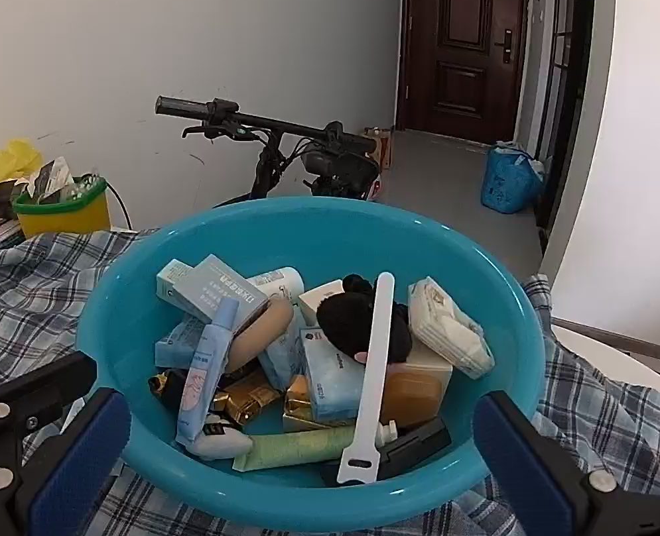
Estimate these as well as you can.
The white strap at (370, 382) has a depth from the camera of 9.4 inches.
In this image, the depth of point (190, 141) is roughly 47.7 inches.
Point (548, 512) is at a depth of 2.6 inches.
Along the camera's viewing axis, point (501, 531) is 8.2 inches out.
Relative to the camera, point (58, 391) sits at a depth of 4.4 inches.
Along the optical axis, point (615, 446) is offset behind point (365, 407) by 1.6 inches.
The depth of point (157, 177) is 43.5 inches.
